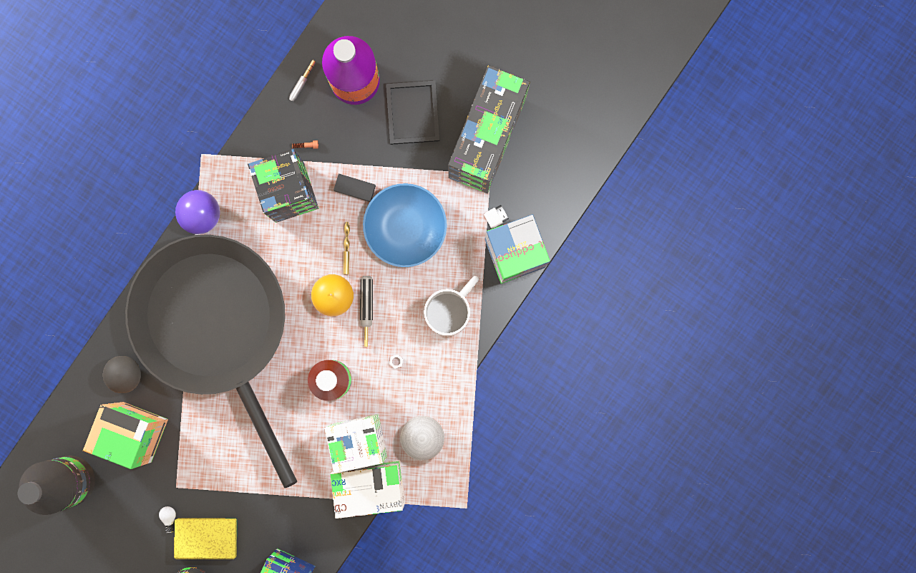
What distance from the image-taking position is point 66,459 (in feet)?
9.886

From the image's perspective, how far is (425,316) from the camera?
3.001 metres

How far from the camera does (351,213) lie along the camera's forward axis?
3.116 metres

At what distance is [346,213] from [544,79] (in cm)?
36.4

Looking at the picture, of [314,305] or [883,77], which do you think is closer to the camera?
[314,305]

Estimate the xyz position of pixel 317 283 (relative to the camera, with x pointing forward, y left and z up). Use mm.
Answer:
(3068, 211, 5)

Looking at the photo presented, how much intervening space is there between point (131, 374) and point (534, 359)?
0.934 m

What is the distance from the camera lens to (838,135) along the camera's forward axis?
3.764 m

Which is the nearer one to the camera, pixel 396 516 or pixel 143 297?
pixel 143 297

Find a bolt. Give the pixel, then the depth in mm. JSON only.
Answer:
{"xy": [306, 145], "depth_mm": 3110}

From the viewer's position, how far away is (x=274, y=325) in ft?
10.132

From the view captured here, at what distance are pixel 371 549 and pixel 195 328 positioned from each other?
79.3 cm

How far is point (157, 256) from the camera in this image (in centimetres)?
307.3

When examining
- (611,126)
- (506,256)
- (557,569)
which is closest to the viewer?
(506,256)

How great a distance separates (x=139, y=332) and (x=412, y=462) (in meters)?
0.456

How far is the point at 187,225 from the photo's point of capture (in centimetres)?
306.1

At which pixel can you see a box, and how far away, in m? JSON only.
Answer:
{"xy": [488, 129], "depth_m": 2.912}

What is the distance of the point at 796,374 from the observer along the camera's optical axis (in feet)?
12.297

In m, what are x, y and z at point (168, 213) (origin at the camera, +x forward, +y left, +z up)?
(3.758, 0.532, 0.134)
